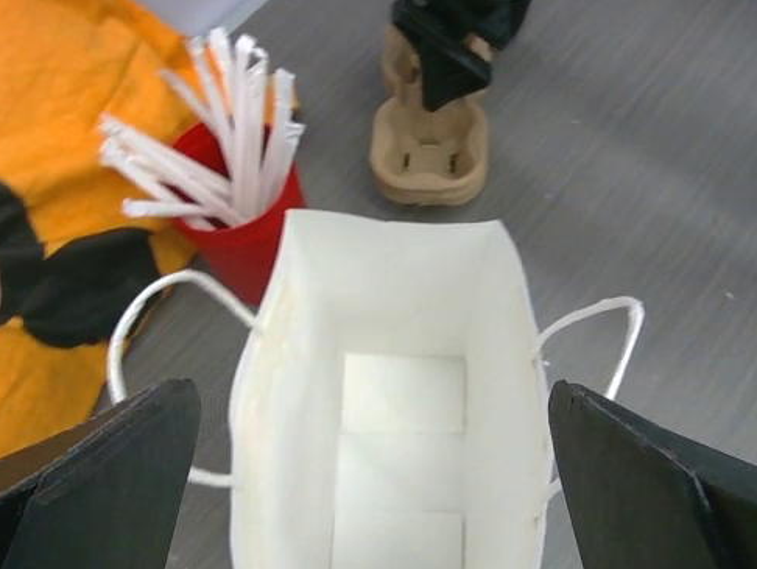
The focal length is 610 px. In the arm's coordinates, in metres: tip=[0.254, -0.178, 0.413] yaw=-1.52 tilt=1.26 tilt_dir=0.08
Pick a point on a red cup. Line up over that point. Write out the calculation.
Red cup: pixel (240, 254)
Spot straight below the gripper: (413, 508)
Offset right in the image ≈ -0.131 m
Offset up in the image ≈ 0.187 m
Image right, in the arm's axes = (cos(yaw), sin(yaw)) = (cos(-1.52), sin(-1.52)) = (0.051, -0.999)
Image up, in the arm's axes = (-sin(yaw), cos(yaw)) = (0.999, 0.051)
Move = offset right × image right + offset up × image up = -0.131 × (0.051, -0.999) + 0.187 × (0.999, 0.051) = (0.180, 0.140) m
New position = tip + move = (0.254, -0.178) + (0.180, 0.140) = (0.434, -0.038) m
Length of the move = √(0.180² + 0.140²) = 0.228 m
Lined up already (within 0.02 m)? 0.228 ≥ 0.02, so no
